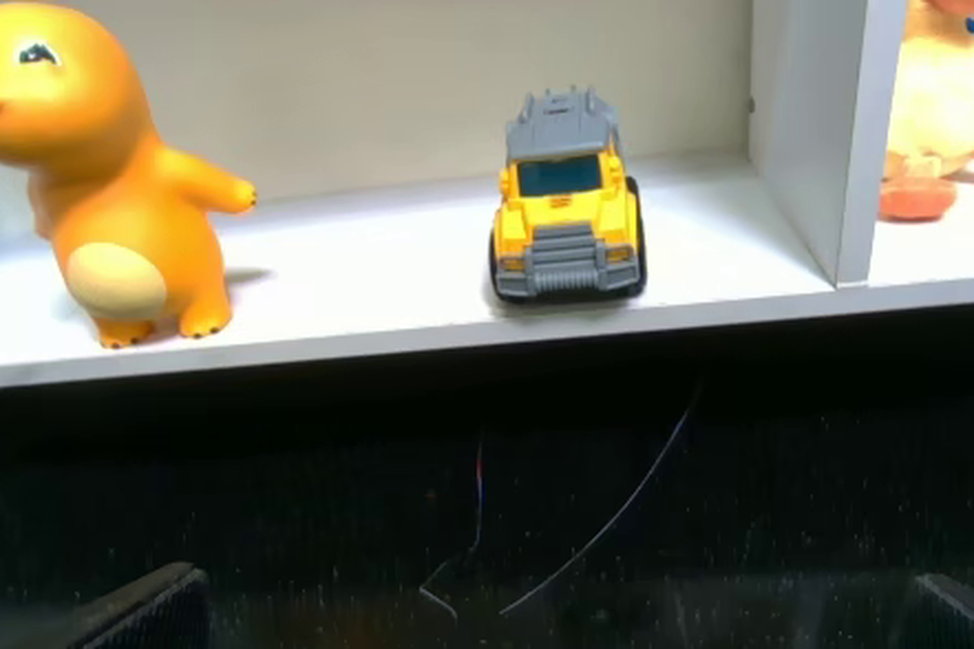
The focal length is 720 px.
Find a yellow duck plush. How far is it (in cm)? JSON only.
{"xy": [950, 89], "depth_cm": 30.8}
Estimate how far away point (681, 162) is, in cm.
43.1
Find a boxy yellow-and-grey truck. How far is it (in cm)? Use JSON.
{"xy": [566, 230], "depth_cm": 26.5}
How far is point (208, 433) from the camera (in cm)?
43.5
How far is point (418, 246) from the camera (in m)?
0.375
